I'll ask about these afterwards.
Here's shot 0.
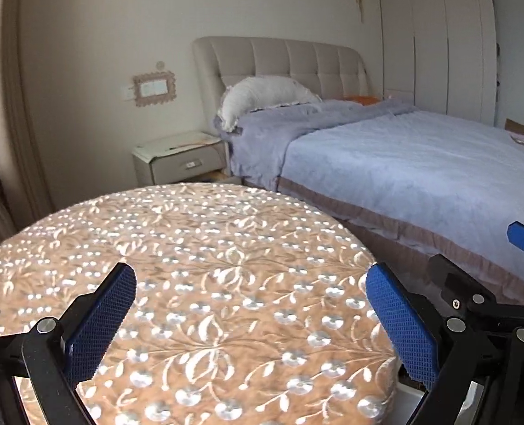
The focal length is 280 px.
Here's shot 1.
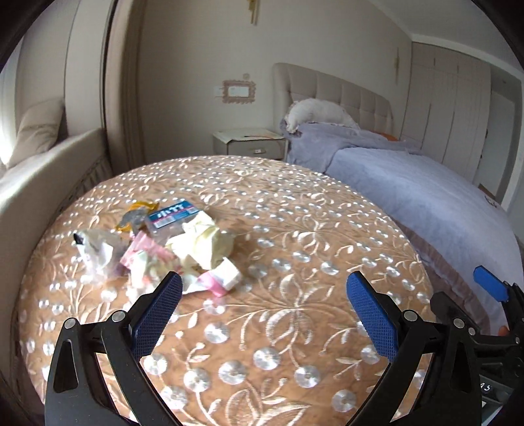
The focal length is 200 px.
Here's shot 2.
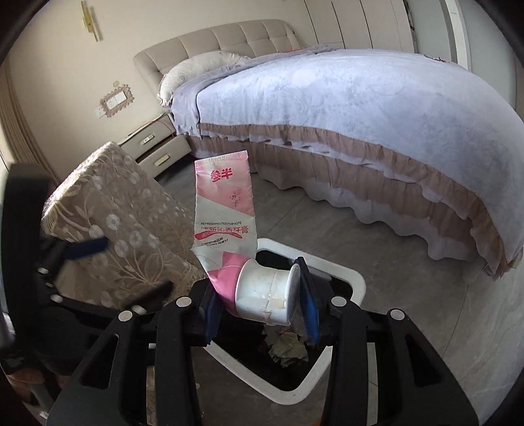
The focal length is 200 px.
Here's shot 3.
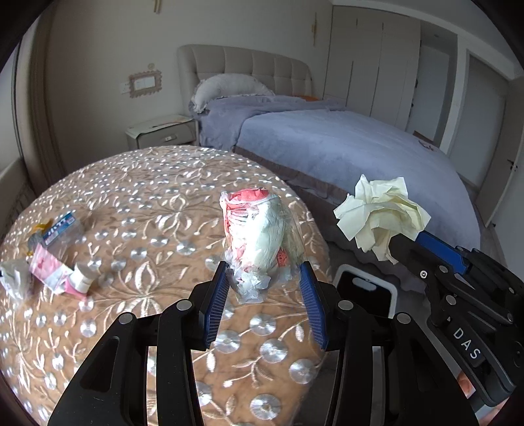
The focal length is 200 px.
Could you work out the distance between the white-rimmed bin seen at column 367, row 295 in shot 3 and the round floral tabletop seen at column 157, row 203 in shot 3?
0.60 m.

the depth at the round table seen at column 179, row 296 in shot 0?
0.36 m.

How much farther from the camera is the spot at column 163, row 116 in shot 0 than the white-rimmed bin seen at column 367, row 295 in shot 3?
1.08 m.

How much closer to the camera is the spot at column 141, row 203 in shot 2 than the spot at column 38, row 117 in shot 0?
0.74 m.

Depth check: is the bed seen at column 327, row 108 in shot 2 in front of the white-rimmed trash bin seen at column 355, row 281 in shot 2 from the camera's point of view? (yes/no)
No.

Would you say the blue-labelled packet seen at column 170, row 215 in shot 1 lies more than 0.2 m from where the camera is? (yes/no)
Yes.

